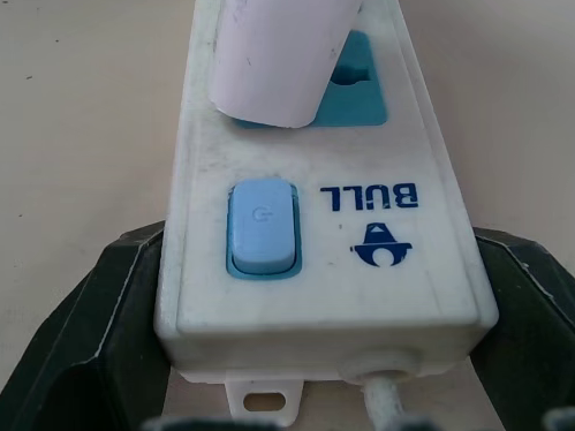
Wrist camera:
Report the depth value at the power strip seen at <372, 254>. Round it. Reply in plain English.
=> Seen from the camera, the power strip seen at <372, 254> lies at a depth of 0.08 m.
Report the depth value at the white charger seen at <293, 10>. Round it. Reply in plain English.
=> Seen from the camera, the white charger seen at <293, 10> lies at a depth of 0.07 m.
Report the depth value at the surface at <426, 319>. Round it. Reply in plain English.
=> Seen from the camera, the surface at <426, 319> lies at a depth of 0.07 m.
